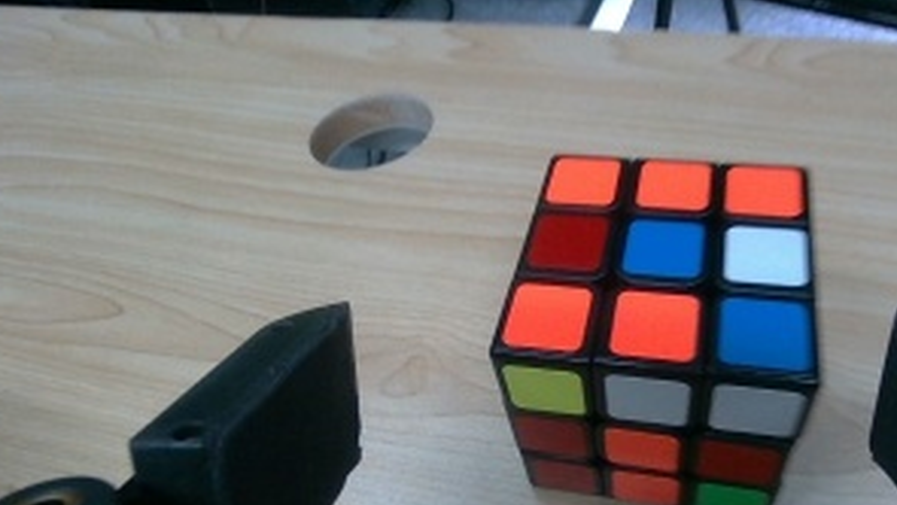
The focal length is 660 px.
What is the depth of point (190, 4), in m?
1.265
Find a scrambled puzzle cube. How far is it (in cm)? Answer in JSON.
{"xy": [661, 330], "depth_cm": 11.5}
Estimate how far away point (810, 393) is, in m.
0.107
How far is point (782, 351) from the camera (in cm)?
10.9
